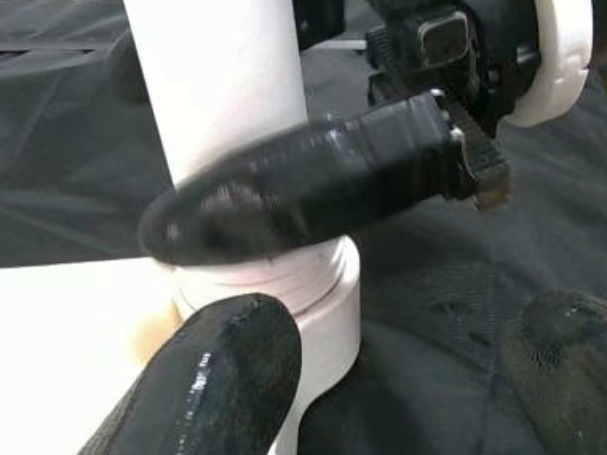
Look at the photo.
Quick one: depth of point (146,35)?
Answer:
15.3 cm
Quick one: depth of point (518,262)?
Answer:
23.6 cm
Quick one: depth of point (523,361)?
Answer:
9.0 cm
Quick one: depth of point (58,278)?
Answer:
24.9 cm
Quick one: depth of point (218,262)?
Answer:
15.3 cm
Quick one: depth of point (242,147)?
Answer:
15.1 cm
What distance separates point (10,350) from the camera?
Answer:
21.8 cm
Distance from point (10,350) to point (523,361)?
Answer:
18.4 cm
